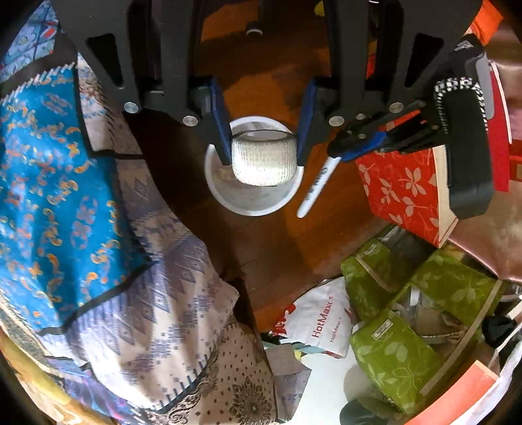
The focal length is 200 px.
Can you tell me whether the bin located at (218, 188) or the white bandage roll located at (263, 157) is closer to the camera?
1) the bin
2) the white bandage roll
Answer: 2
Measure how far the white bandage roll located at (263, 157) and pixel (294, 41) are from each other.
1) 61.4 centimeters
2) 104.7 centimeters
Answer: 1
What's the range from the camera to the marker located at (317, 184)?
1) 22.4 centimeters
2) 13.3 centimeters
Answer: 1
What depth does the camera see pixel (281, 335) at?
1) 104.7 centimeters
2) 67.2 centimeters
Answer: 2
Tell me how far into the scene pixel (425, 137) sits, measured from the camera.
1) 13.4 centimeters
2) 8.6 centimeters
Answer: 1
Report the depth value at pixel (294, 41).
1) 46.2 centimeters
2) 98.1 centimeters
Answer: 1
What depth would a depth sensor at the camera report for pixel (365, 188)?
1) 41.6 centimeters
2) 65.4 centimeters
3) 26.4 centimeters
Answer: 2
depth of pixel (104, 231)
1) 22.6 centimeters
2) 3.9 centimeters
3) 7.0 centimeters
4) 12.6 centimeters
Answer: 4
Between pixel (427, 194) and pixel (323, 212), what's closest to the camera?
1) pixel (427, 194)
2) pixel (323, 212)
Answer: 1
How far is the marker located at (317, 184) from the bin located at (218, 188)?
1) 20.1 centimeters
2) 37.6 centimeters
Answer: 1
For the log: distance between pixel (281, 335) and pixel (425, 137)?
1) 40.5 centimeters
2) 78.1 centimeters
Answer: 2
